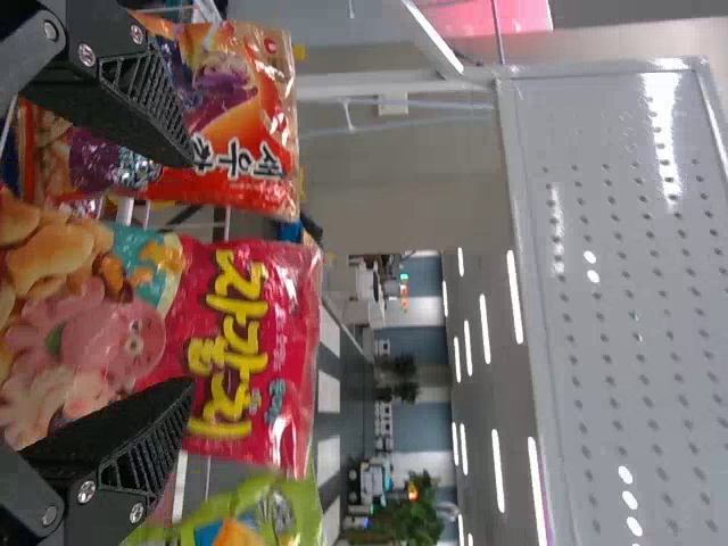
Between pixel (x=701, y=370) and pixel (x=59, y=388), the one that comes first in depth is pixel (x=59, y=388).
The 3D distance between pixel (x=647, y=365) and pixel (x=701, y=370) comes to 0.04 m.
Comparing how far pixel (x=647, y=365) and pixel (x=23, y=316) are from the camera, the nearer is pixel (x=23, y=316).
